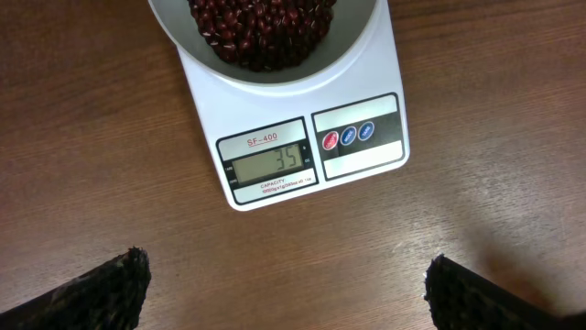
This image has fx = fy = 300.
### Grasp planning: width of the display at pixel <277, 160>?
Approx. 0.018 meters

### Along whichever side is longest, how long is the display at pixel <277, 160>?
Approx. 0.052 meters

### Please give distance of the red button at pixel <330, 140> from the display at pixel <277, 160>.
Approx. 0.044 meters

